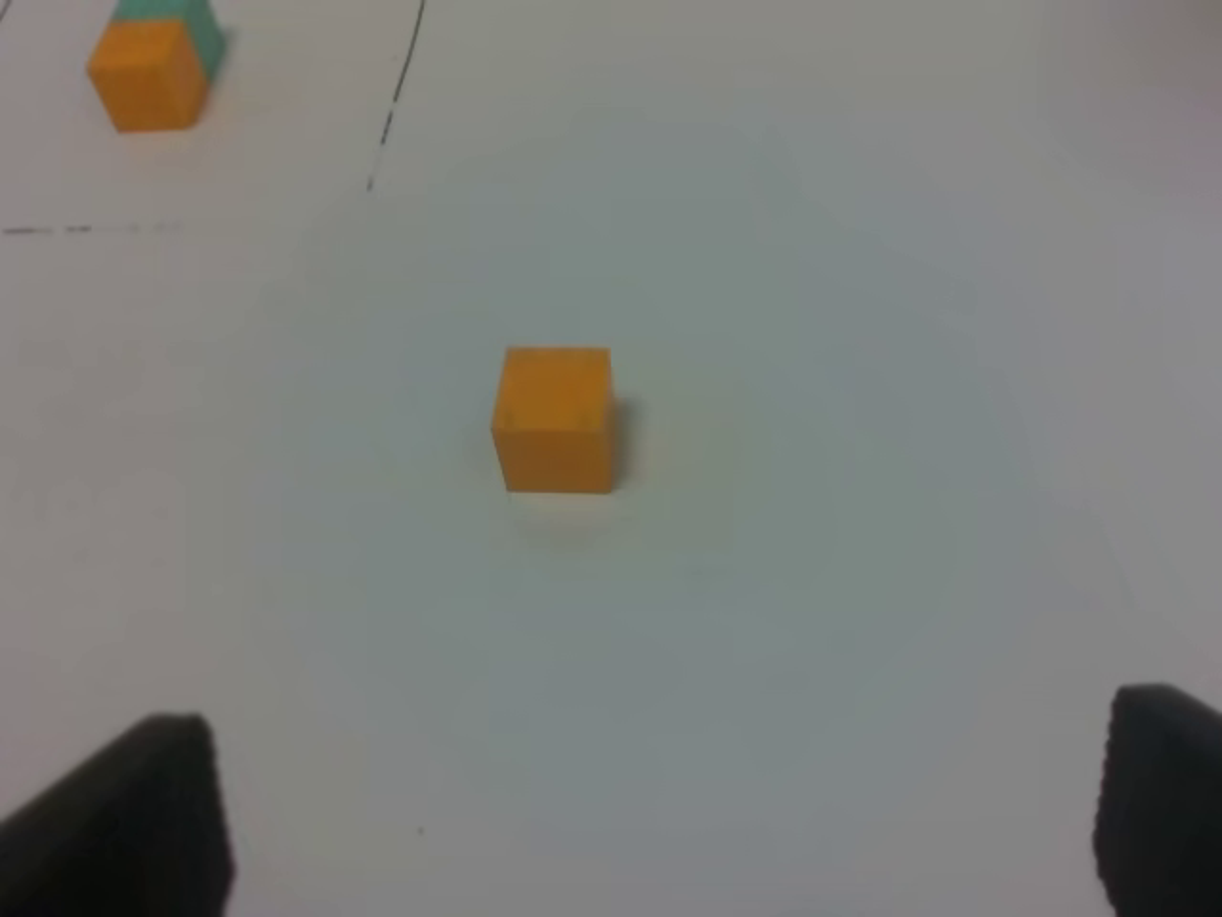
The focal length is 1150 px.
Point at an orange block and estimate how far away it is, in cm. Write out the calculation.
Location: (556, 419)
Edge pixels: (554, 348), (554, 491)
Apparent size = 491 − 348 = 143 px
True size ≈ 5.4 cm
Distance = focal length × true size ÷ apparent size = 1150 × 5.4 ÷ 143 = 43.4 cm
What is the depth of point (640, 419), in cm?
46.0
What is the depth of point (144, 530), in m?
0.443
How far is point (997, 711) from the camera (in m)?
0.372
